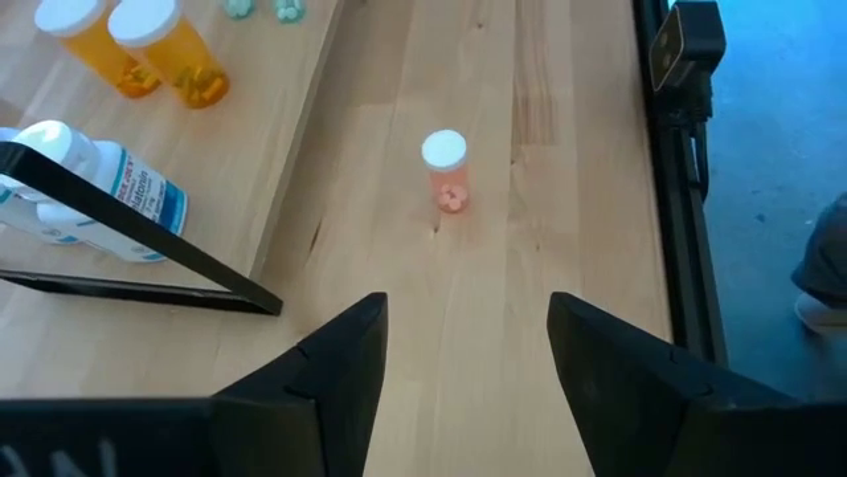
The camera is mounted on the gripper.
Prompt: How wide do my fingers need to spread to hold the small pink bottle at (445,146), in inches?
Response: 0.9 inches

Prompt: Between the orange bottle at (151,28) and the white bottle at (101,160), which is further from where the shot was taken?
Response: The orange bottle

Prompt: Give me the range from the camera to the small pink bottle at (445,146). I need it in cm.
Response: 25.3 centimeters

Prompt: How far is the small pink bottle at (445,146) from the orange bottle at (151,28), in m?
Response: 0.195 meters

